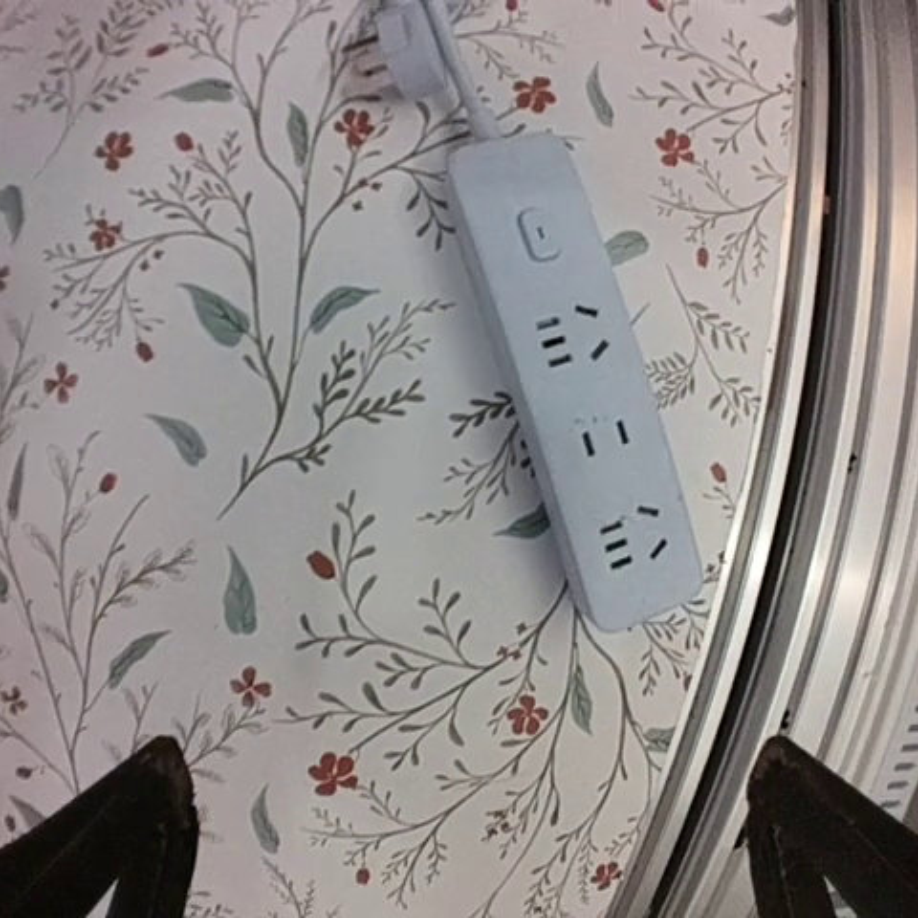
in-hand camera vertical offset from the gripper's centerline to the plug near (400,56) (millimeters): up 127
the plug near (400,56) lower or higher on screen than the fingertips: higher
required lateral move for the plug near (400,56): left
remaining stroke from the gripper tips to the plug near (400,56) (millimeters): 174
